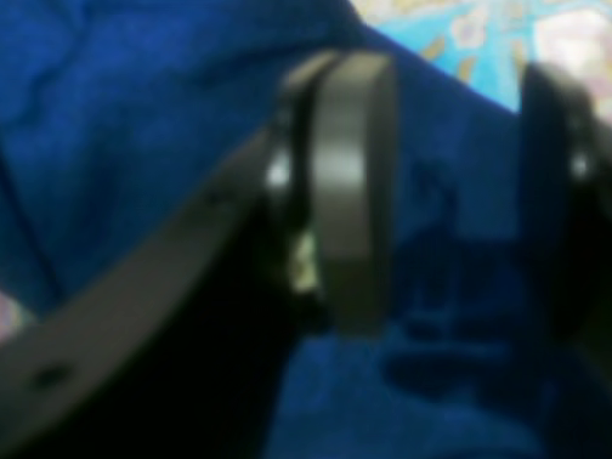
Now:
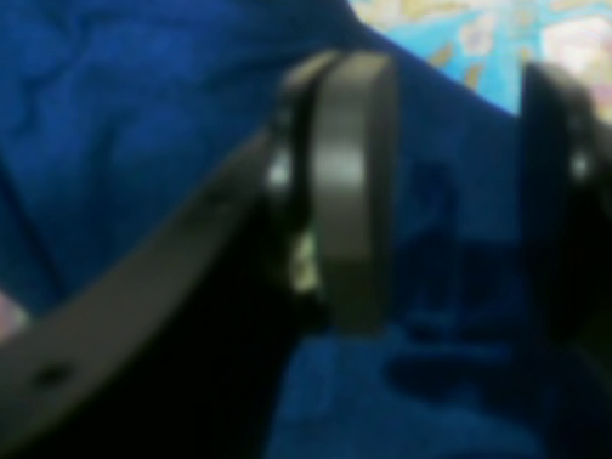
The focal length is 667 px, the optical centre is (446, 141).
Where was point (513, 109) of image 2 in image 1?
[510, 106]
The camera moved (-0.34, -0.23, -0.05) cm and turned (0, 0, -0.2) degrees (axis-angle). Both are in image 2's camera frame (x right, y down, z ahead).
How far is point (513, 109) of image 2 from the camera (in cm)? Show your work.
Match in image 1: (510, 106)
Lens distortion: small
Corrected for the turn = (510, 106) rotated by (0, 0, 0.2) degrees = (510, 106)
Disparity in x = 510 - 513 = -3 px, too small to triangulate
Depth ~ 22.6 cm
